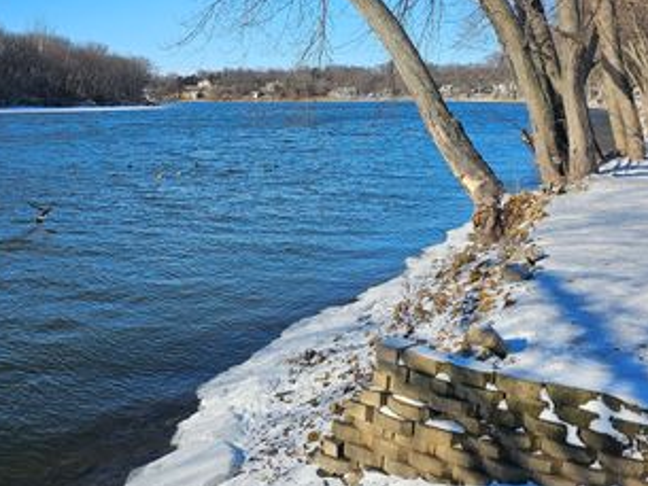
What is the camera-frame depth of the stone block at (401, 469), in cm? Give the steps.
Edges: (383, 464), (418, 474)
Physical size across the view ~ 23.9 cm
Size in pixels = sqrt((418 - 383)**2 + (474 - 464)**2) = 36 px
Focal length ~ 720 px
Distance = focal length * physical size / size in pixels = 720 * 23.9 / 36 = 478.0 cm
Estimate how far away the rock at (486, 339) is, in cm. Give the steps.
Edges: (465, 342), (505, 342)
Physical size across the view ~ 27.9 cm
Size in pixels = 505 - 465 = 40 px
Distance = focal length * physical size / size in pixels = 720 * 27.9 / 40 = 502.2 cm
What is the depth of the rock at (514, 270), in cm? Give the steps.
Edges: (500, 272), (531, 272)
Physical size across the view ~ 27.9 cm
Size in pixels = 531 - 500 = 31 px
Distance = focal length * physical size / size in pixels = 720 * 27.9 / 31 = 648.0 cm
